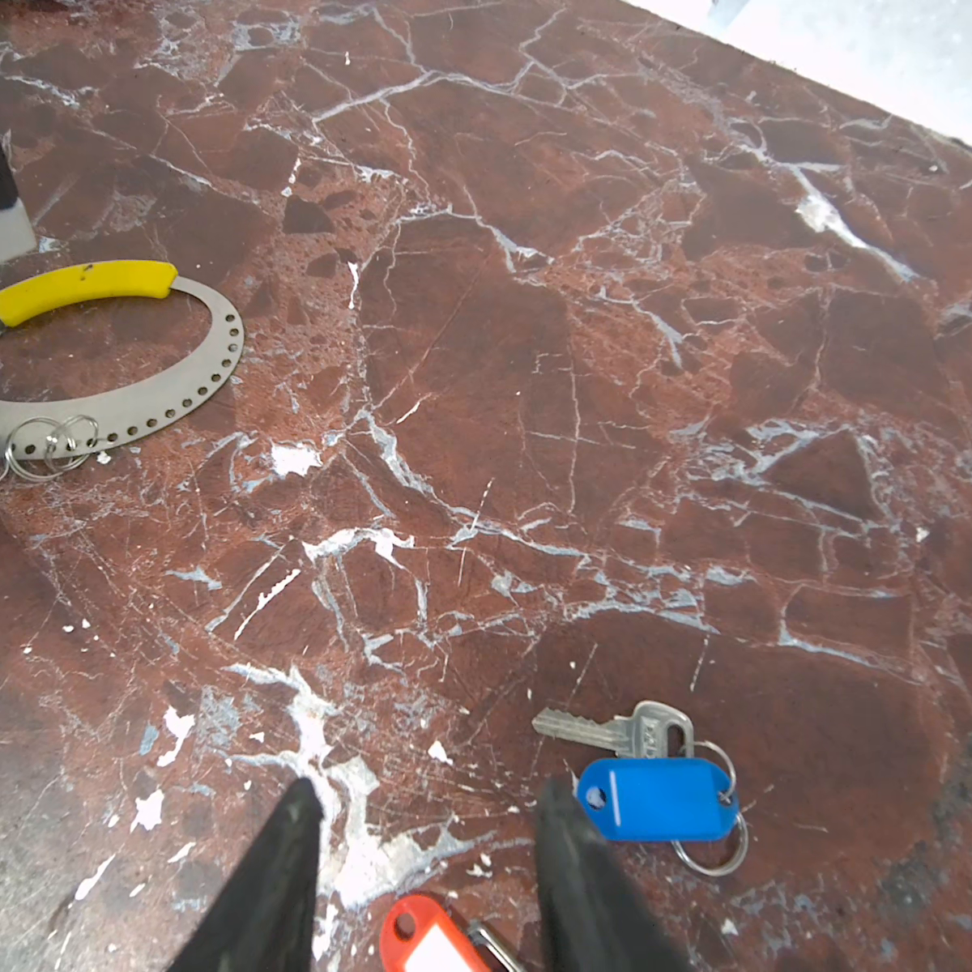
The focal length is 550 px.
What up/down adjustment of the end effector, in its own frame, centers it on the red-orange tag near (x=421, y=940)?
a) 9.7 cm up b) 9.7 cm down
b
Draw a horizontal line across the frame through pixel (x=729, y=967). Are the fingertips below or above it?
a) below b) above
b
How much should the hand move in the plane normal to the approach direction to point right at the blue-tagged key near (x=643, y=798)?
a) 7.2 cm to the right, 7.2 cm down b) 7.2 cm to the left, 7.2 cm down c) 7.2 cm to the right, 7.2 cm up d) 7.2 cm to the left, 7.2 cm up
a
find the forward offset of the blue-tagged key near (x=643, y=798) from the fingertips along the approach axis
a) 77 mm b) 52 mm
b
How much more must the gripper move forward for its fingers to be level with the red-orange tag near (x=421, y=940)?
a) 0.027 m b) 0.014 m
a
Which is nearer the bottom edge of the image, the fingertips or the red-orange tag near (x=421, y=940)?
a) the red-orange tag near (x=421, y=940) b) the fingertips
a
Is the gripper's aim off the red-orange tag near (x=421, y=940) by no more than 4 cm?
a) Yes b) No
b
